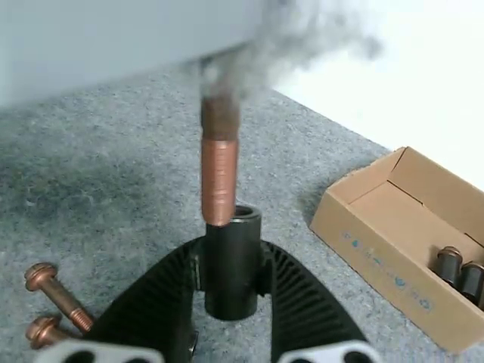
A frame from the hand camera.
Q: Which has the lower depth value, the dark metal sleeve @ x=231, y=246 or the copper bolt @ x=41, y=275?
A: It looks like the dark metal sleeve is nearer.
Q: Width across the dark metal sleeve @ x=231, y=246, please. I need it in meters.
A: That'd be about 0.020 meters.
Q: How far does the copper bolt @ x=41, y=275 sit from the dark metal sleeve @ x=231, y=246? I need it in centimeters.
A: It's about 18.5 centimeters.
